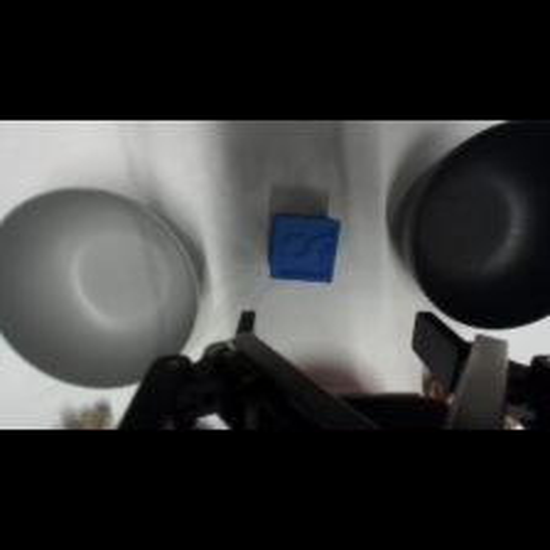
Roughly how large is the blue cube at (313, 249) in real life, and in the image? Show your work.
Real size ≈ 5.4 cm
Edge pixels: (274, 246), (335, 252)
Size in the image = sqrt((335 - 274)^2 + (252 - 246)^2) = 61 px
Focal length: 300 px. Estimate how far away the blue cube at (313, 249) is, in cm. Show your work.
Distance = focal length * real size / size in the image = 300 * 5.4 / 61 = 26.6 cm
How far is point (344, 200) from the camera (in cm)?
29.7
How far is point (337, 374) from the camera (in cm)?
34.1
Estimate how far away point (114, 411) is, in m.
0.340
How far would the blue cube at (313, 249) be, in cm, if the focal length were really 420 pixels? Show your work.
Distance = focal length * real size / size in the image = 420 * 5.4 / 61 = 37.2 cm
